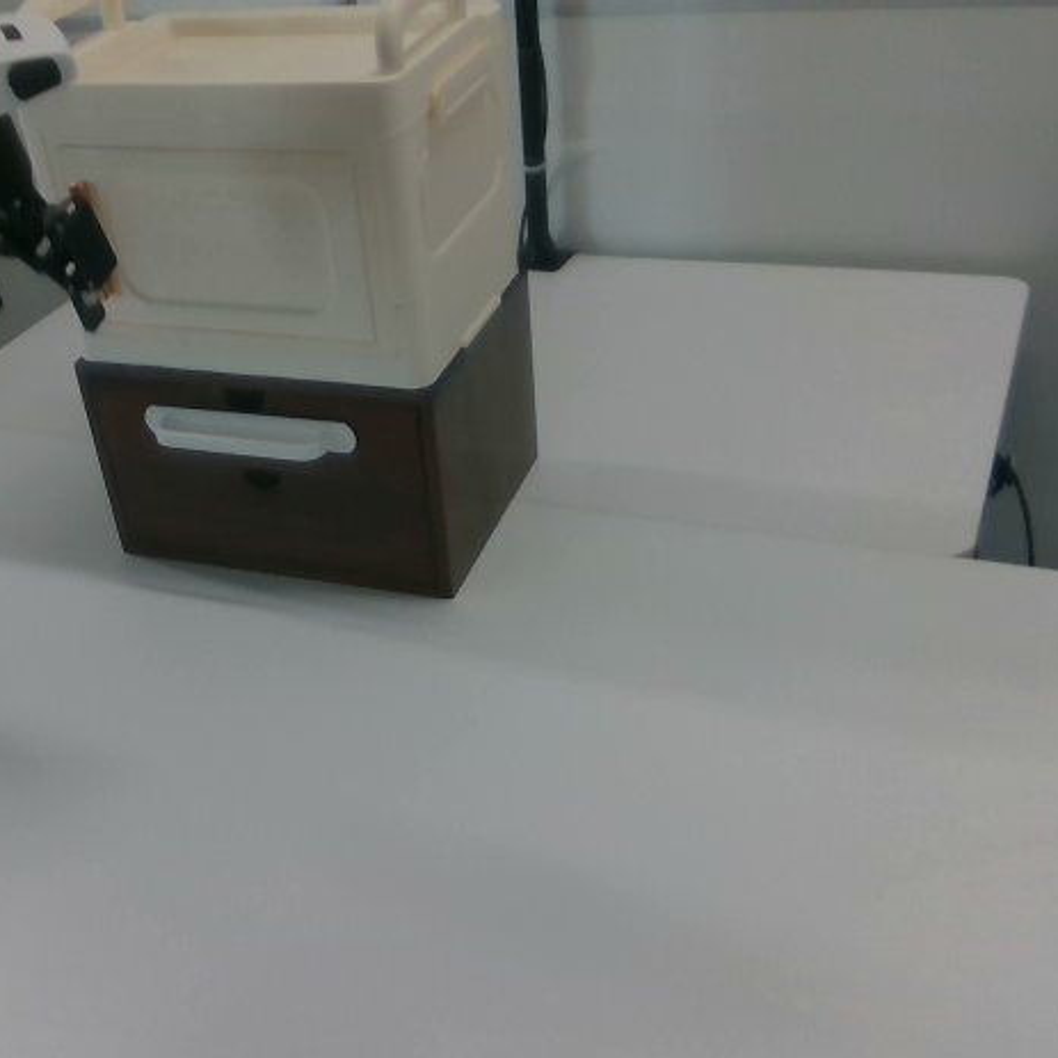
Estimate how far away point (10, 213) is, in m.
0.913
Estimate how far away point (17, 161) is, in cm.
89.3
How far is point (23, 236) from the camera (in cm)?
92.6
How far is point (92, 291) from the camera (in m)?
0.966
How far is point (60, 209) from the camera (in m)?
0.907
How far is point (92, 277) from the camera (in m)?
0.934
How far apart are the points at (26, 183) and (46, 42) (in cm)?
9.3
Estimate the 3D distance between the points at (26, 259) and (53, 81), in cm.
12.6
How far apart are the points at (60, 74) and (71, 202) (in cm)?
8.3
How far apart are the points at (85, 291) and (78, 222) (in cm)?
5.9
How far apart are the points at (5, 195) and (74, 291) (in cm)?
8.5
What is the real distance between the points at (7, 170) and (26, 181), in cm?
1.9
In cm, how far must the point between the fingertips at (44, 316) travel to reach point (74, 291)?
6.3
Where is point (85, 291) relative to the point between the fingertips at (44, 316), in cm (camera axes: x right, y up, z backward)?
3.9, 0.9, 5.0
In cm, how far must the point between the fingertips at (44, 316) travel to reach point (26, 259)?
7.6
